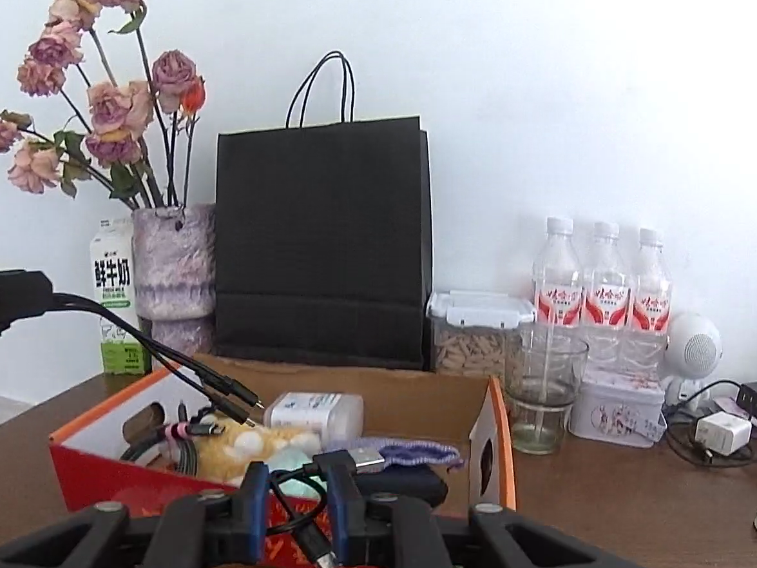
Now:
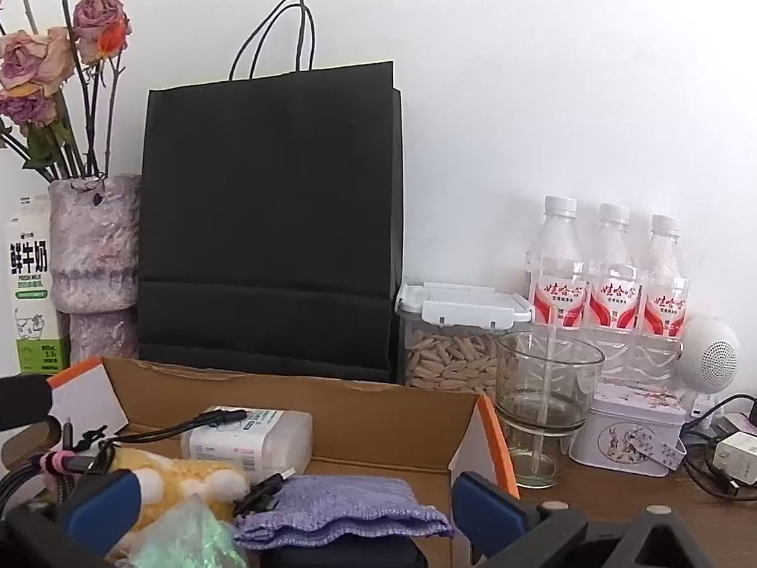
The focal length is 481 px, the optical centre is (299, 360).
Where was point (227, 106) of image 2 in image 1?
[285, 149]
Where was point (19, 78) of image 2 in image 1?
[109, 125]
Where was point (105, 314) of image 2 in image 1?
[186, 320]
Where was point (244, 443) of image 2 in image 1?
[314, 417]
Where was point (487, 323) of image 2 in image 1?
[497, 324]
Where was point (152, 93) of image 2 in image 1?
[221, 136]
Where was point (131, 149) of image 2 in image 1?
[203, 182]
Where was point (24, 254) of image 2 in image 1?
[108, 270]
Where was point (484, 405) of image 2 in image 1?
[493, 386]
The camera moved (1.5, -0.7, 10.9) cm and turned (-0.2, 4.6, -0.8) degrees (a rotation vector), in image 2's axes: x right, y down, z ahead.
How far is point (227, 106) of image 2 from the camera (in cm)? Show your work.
Same point in image 1: (285, 149)
Lens distortion: too large to triangulate
Depth ≈ 39.4 cm
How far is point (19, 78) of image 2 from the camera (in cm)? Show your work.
Same point in image 1: (109, 125)
Lens distortion: too large to triangulate
Depth ≈ 32.8 cm
